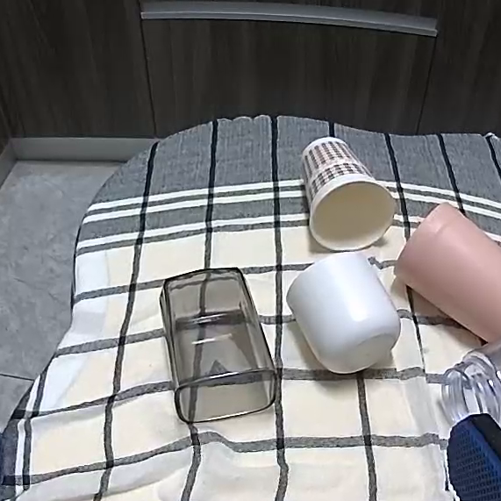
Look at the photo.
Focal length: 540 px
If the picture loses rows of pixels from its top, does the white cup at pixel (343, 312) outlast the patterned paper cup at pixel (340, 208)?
Yes
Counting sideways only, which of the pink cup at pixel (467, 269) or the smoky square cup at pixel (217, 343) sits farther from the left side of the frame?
The pink cup
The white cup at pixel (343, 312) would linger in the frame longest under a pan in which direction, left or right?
Right
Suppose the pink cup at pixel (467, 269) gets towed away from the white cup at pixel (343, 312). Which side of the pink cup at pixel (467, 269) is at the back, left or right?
Left
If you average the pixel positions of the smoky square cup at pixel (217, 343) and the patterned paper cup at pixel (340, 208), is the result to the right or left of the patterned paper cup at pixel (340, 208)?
Left
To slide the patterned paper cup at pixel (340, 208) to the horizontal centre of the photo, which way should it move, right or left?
Left
